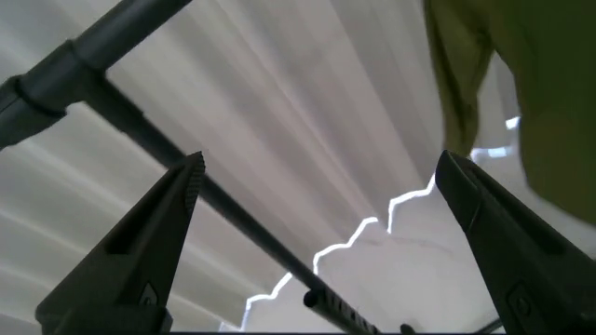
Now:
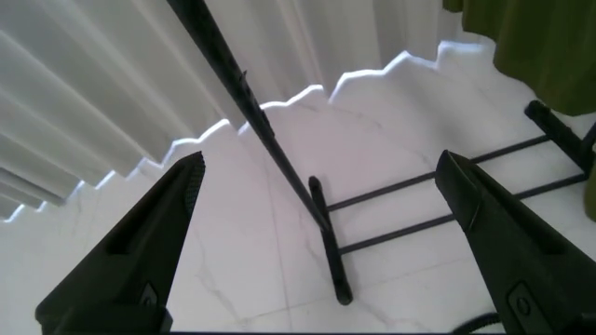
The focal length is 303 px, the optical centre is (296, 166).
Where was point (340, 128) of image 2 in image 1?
[408, 260]
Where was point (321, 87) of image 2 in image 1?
[375, 219]
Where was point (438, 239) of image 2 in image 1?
out of view
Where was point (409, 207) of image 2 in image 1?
out of view
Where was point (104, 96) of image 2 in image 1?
[185, 283]
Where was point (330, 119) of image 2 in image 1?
[394, 251]
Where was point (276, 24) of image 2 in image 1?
[324, 184]
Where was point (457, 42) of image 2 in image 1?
[486, 148]
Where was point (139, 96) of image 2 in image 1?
[213, 273]
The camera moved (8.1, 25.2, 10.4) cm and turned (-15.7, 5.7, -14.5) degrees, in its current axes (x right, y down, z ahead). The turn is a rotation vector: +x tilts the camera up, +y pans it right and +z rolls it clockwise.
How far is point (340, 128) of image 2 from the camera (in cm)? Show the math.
In image 1: (408, 260)
Lens distortion: small
Without the rotation = (408, 260) rotated by (15.7, -5.7, 14.5) degrees = (355, 193)
Parallax in y = 193 - 128 = 65 px
Pixels from centre = 193 - 166 = 27 px
Depth = (focal length · move down - pixels from centre · move ahead) / parallax = (303 · 25.2 - 27 · 10.4) / 65 = (7635.6 - 280.8) / 65 = 7354.8 / 65 = 113.2 cm
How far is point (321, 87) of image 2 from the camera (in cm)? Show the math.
In image 1: (375, 219)
Lens distortion: small
Without the rotation = (375, 219) rotated by (15.7, -5.7, 14.5) degrees = (338, 150)
Parallax in y = 150 - 87 = 63 px
Pixels from centre = 150 - 166 = -16 px
Depth = (focal length · move down - pixels from centre · move ahead) / parallax = (303 · 25.2 - (-16) · 10.4) / 63 = (7635.6 - (-166.4)) / 63 = 7802 / 63 = 123.8 cm
